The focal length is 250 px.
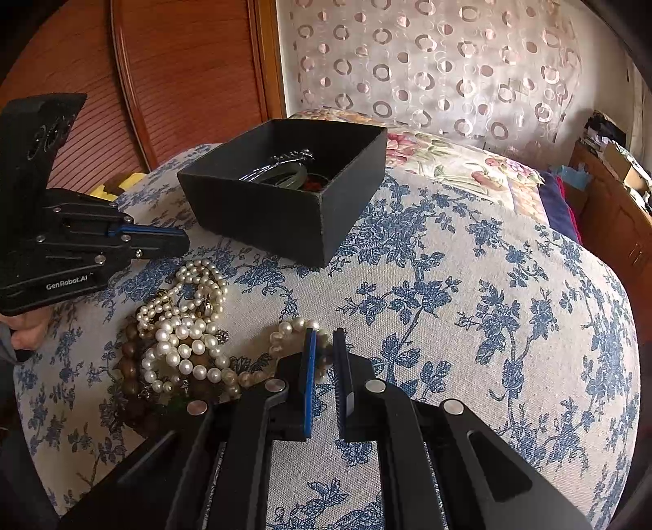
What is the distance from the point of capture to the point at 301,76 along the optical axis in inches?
66.36

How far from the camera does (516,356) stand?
112 millimetres

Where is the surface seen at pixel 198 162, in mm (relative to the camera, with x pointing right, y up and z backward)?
(-104, 93, -173)

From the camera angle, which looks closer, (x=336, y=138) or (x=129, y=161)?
(x=336, y=138)

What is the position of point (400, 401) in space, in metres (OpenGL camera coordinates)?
(0.024, -0.039, -0.069)

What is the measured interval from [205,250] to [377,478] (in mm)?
192

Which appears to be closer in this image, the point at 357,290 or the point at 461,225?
the point at 357,290

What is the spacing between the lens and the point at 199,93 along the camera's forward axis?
750 mm

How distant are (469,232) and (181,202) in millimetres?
290

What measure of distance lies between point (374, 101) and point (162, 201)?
199.4cm

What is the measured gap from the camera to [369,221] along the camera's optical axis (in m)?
0.193

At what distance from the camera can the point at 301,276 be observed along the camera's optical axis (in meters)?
0.161

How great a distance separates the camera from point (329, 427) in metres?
0.102

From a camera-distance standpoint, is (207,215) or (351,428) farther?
(207,215)

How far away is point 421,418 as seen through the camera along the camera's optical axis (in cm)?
6.5

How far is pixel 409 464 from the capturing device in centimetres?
4.4

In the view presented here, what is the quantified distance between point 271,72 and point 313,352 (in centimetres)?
233.9

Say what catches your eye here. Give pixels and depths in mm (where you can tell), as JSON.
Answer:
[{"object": "blue floral cover", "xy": [489, 326], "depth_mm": 127}, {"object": "pearl strand", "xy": [294, 328]}, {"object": "black open box", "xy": [285, 212], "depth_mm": 137}]
